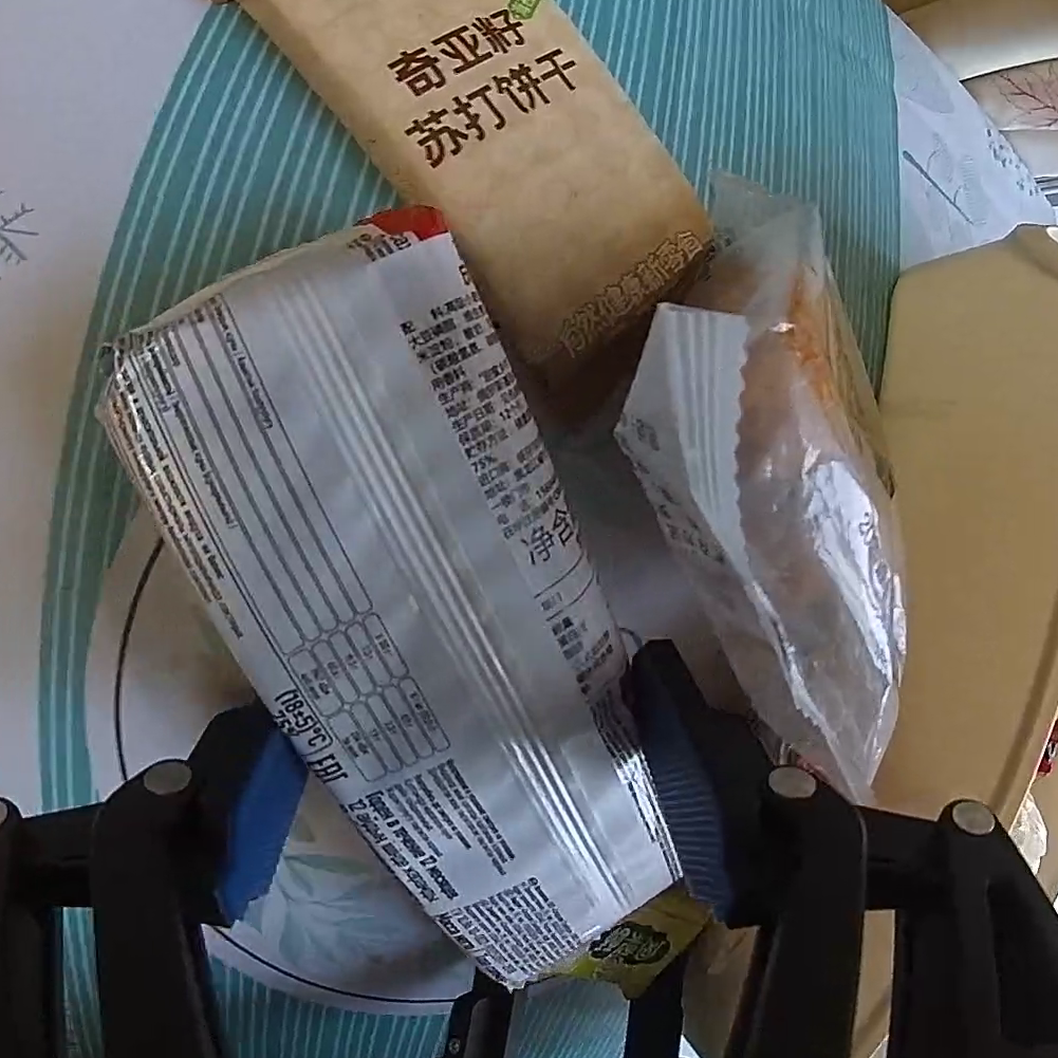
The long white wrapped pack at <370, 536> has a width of 0.057 metres.
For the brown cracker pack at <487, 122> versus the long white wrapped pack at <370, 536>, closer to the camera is the long white wrapped pack.
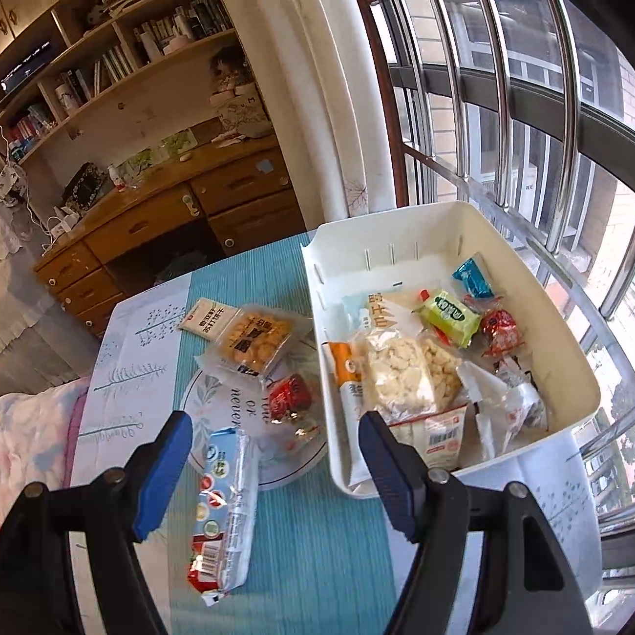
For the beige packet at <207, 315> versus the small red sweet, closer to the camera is the small red sweet.
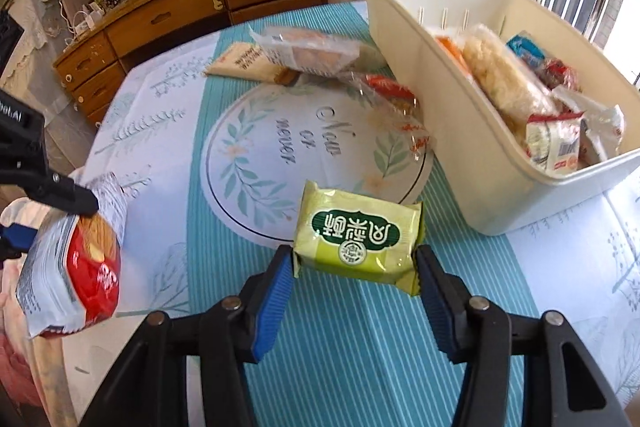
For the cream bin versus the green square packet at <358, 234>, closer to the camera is the green square packet.
